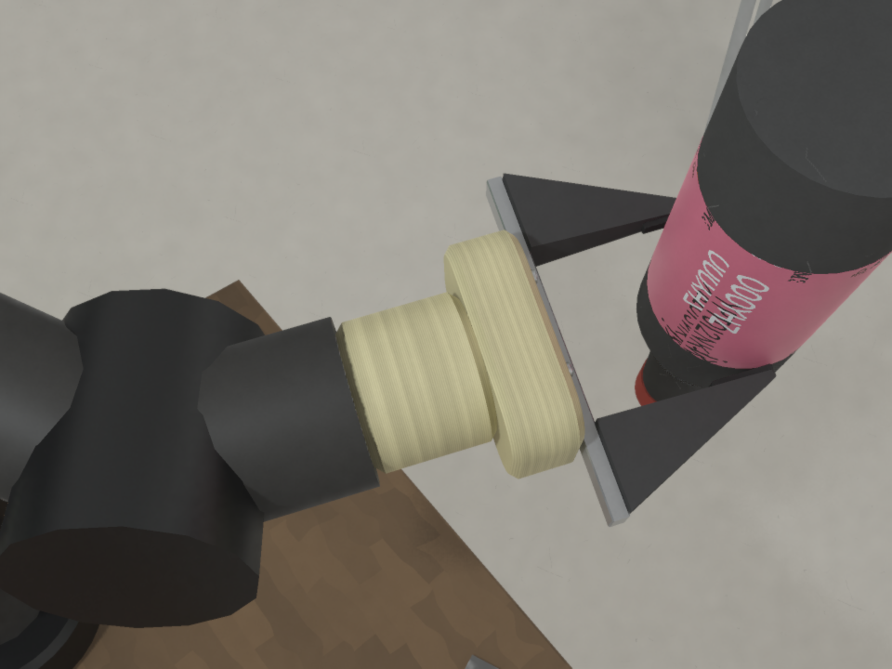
At what distance from the camera does the bottle at (775, 199) appear, in centimetres? Round it. approximately 22 cm
The surface at (835, 64) — depth, in centimetres? Round it. approximately 22 cm
Estimate how far the surface at (221, 279) lies from the bottle at (775, 199) in the physical scene. I need it in centimetres. Round it. approximately 172 cm
Looking at this photo, would you say the surface at (827, 196) is nearer to the camera than the surface at (125, 578)? yes
Looking at this photo, what's the depth of the surface at (760, 597), in centimetres? Round it. approximately 146 cm
Where along the depth axis is the surface at (221, 279), counting from the camera, in centimetres? Round it. approximately 186 cm
What's the range from the camera to the surface at (351, 313), in centimetres? Round it. approximately 181 cm
